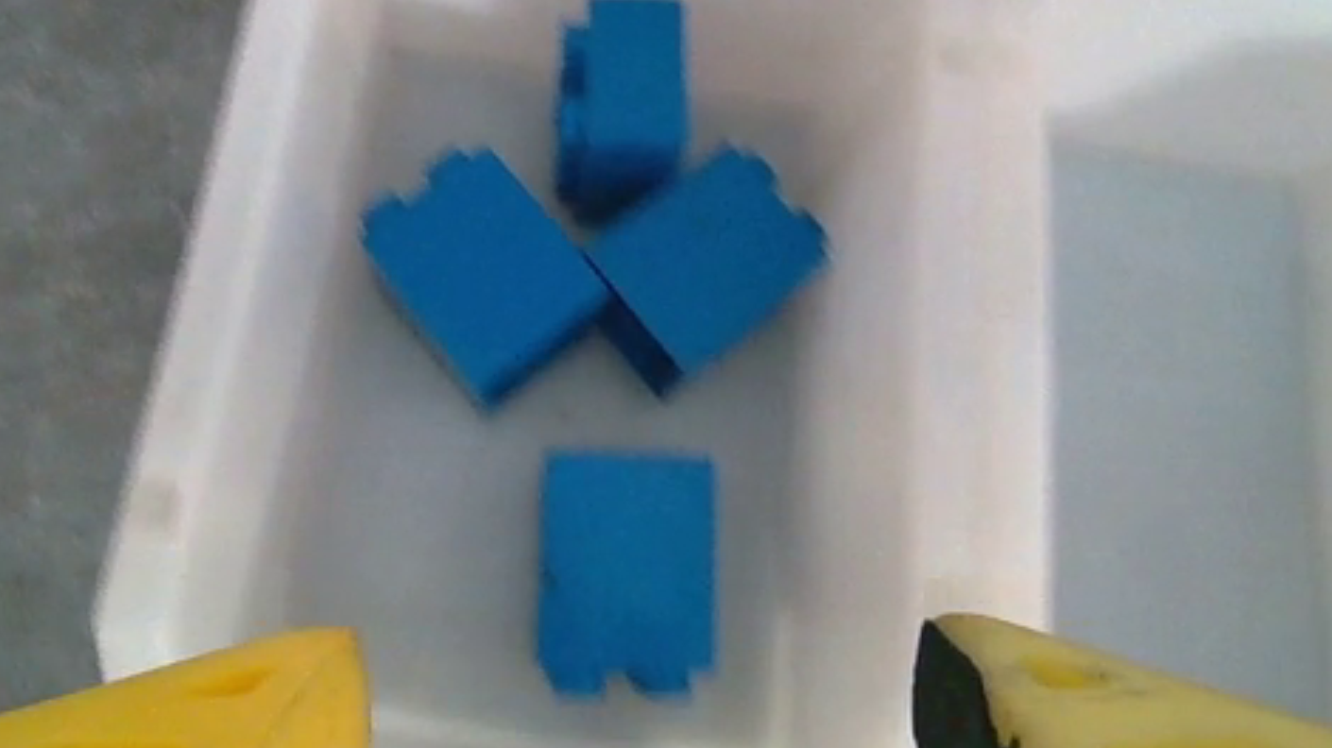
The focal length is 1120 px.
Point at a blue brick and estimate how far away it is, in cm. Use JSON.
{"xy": [715, 250], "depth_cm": 21.9}
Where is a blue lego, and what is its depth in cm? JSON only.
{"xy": [624, 517], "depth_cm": 20.2}
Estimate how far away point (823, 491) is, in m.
0.209
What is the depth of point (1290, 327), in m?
0.261
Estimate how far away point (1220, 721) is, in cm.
7.1
